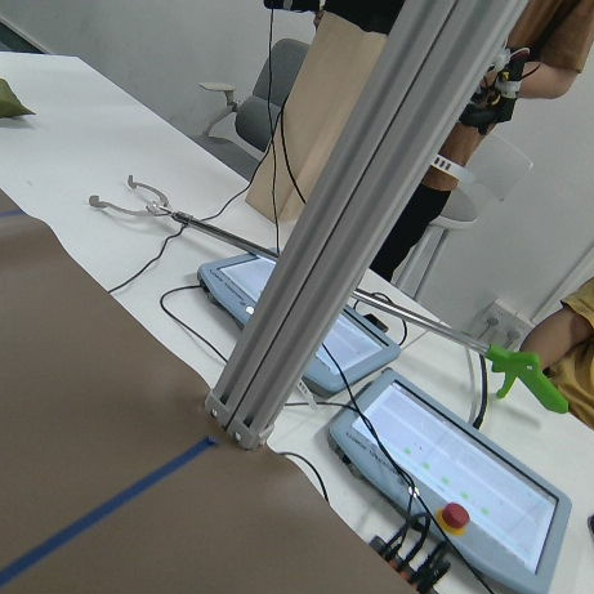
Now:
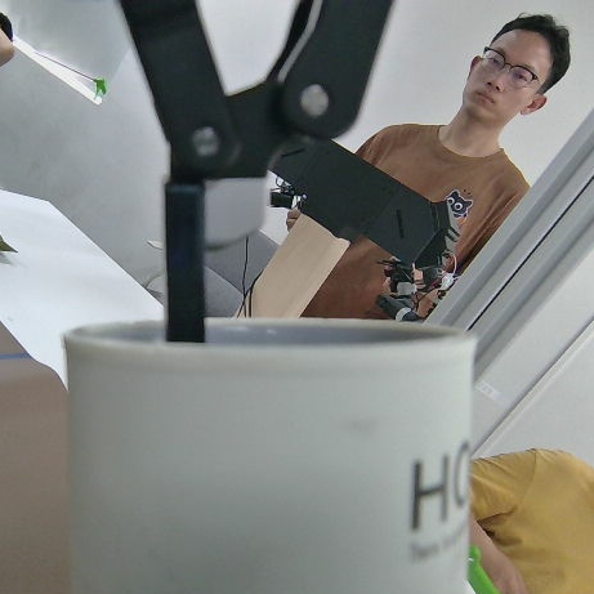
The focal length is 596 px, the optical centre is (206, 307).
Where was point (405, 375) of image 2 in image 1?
out of view
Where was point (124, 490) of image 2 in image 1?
out of view
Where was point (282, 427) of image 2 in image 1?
out of view
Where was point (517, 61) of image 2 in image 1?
out of view
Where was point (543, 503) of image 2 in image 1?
out of view
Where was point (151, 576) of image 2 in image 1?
out of view
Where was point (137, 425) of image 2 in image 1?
out of view
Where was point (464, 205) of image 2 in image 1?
out of view
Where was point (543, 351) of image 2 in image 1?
out of view
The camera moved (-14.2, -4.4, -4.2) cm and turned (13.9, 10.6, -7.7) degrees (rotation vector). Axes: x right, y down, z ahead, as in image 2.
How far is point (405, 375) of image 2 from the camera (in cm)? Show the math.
Same point in image 1: out of view, so can't triangulate
Estimated depth: about 11.0 cm
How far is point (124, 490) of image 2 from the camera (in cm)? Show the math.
Same point in image 1: out of view, so can't triangulate
Estimated depth: about 11.0 cm
